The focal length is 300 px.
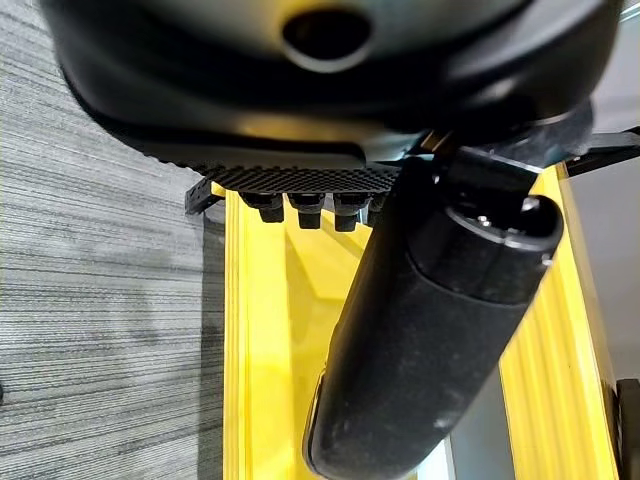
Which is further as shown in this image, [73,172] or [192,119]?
[73,172]

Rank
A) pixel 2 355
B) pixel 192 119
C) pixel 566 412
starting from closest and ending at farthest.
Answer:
pixel 192 119 → pixel 566 412 → pixel 2 355

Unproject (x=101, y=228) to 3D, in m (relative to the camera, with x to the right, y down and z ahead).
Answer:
(-0.387, -0.044, 0.504)

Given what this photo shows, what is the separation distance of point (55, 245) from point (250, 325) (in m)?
0.327

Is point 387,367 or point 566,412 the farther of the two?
point 566,412

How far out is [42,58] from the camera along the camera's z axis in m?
0.481

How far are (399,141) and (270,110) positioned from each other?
0.94 inches

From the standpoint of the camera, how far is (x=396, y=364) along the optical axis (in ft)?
0.241

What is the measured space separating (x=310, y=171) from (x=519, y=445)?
251mm

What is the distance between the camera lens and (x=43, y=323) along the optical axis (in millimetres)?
438

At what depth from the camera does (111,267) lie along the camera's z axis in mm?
507

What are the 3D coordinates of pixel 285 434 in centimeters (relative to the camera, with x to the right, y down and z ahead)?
(-7.0, 26.5, 44.7)

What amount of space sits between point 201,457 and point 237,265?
39.5cm

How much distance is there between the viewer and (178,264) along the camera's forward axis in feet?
1.915

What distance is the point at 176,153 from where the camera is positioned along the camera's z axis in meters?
0.061

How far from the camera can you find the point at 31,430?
411 mm

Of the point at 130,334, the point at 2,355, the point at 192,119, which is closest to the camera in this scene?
the point at 192,119

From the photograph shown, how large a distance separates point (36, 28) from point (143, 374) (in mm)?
606

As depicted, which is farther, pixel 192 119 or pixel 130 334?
pixel 130 334

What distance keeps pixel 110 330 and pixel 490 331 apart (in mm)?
594

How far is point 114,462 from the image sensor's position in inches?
18.67

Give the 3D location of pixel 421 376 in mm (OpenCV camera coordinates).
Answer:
(21, 30, 73)

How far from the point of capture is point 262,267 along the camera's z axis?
470 millimetres
